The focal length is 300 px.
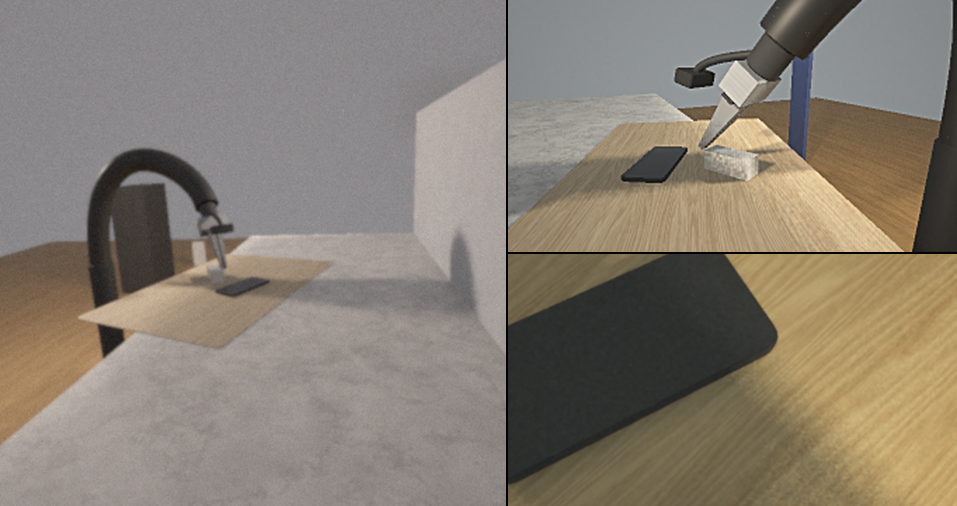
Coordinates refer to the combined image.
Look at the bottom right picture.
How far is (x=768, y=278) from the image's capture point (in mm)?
185

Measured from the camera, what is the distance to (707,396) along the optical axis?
0.154 meters

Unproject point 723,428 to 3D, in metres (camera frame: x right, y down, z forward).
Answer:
(-0.005, 0.024, 0.150)

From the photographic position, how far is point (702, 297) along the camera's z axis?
0.164m

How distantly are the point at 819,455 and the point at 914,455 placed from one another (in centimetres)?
4.5

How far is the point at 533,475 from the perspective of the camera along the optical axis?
0.125 metres

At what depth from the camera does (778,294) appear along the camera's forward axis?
182 millimetres

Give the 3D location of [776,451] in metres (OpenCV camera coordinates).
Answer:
(0.020, 0.035, 0.151)

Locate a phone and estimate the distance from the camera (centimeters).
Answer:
[606, 359], 14.2 centimeters

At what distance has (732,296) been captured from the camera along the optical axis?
0.167m

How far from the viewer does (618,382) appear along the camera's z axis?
5.49 inches

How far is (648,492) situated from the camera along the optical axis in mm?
133
